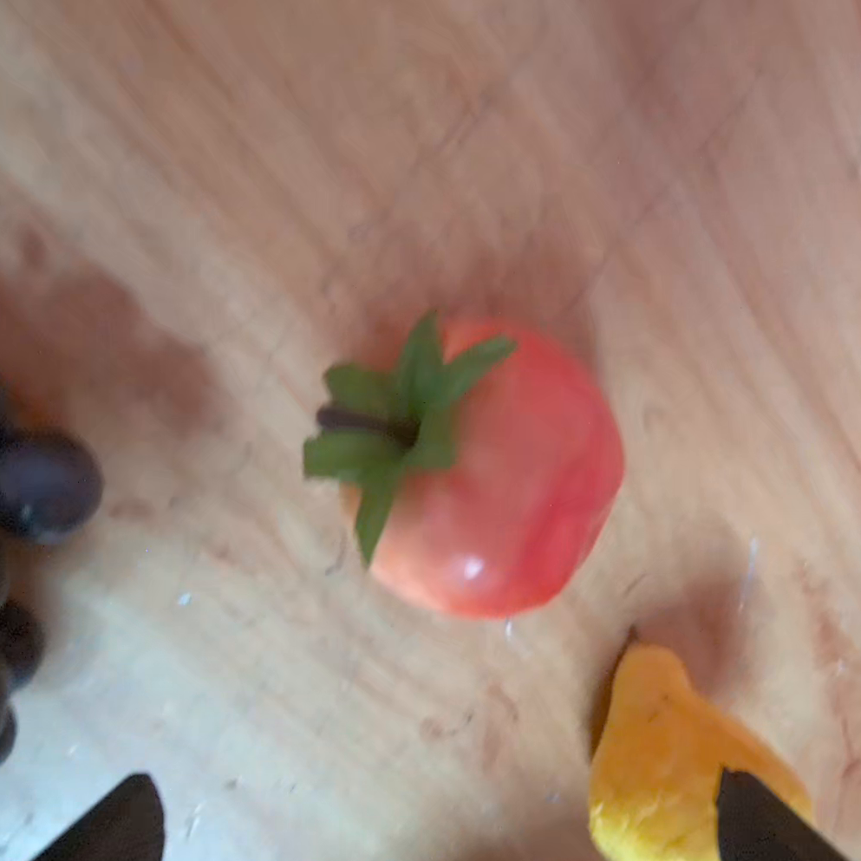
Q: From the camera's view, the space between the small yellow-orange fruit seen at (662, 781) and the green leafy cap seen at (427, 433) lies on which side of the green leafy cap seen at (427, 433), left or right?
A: Right
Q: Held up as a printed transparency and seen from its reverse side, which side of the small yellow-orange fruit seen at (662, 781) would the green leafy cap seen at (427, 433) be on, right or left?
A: Right
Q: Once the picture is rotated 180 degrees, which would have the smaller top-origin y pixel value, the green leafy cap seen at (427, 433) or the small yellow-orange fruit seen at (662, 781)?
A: The small yellow-orange fruit
